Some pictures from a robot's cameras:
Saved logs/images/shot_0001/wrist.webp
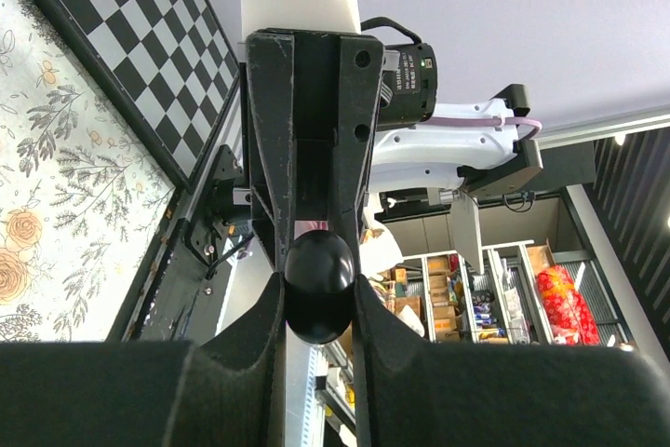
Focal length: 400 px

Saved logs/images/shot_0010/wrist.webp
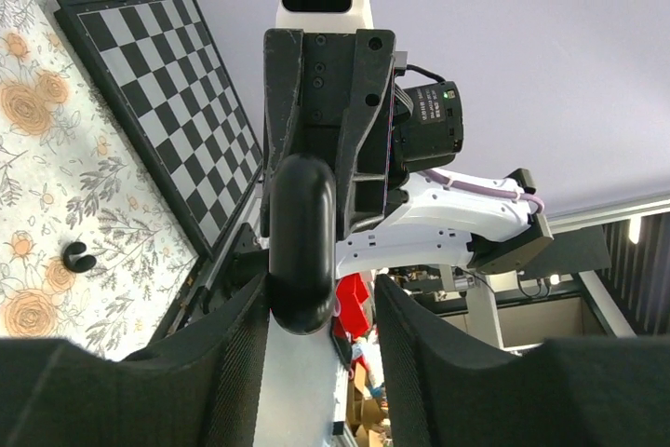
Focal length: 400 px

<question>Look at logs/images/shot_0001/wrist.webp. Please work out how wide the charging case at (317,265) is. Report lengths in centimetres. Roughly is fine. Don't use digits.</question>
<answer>Two centimetres</answer>
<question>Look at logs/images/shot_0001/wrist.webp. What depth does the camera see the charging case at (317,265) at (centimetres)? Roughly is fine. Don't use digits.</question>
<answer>Thirteen centimetres</answer>
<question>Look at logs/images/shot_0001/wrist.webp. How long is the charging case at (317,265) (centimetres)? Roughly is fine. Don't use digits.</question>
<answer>Four centimetres</answer>
